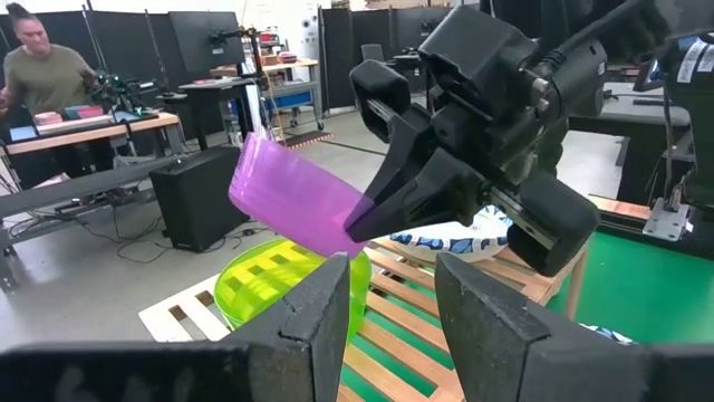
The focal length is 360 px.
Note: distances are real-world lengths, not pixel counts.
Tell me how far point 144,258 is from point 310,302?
300.2 cm

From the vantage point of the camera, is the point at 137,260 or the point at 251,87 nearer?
the point at 137,260

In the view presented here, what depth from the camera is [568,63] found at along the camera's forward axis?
0.710 ft

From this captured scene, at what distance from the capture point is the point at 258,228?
2946 mm

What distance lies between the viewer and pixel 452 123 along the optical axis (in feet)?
0.674

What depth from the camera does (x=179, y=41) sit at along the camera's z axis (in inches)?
109.12

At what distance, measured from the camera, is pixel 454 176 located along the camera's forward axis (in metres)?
0.204

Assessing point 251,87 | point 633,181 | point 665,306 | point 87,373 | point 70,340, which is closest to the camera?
point 87,373

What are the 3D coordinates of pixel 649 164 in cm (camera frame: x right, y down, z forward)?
(79.8, -11.0, 98.5)

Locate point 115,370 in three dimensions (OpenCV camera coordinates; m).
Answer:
(-0.024, 0.016, 0.035)

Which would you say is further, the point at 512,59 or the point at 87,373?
the point at 512,59

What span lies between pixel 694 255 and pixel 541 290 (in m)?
0.526

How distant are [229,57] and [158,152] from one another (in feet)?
3.449

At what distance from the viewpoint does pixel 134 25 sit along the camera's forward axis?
9.702 ft

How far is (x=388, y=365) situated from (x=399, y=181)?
14.3cm

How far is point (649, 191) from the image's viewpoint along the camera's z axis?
3.239 ft

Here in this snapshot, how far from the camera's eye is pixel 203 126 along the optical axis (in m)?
3.195
